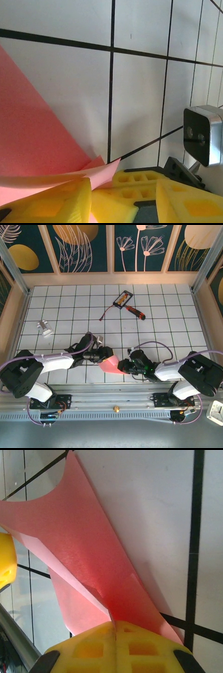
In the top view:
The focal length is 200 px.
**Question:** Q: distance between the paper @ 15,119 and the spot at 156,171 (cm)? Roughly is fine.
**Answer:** 12cm

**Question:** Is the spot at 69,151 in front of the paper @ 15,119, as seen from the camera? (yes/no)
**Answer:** No

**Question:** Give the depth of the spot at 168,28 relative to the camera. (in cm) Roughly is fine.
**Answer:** 22cm

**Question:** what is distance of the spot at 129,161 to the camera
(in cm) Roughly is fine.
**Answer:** 21cm

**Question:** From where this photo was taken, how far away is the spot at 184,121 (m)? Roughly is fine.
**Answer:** 0.17m

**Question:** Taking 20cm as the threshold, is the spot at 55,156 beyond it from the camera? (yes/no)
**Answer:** No

